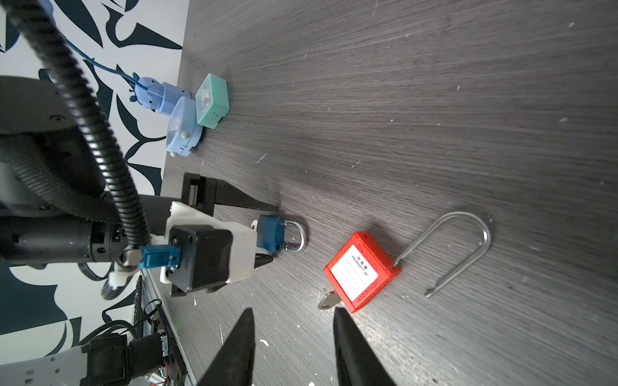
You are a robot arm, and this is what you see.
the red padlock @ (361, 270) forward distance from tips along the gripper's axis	6cm
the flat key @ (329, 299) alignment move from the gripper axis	right 3cm, down 8cm
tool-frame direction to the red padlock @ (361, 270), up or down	down
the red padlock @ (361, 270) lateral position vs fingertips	right 5cm
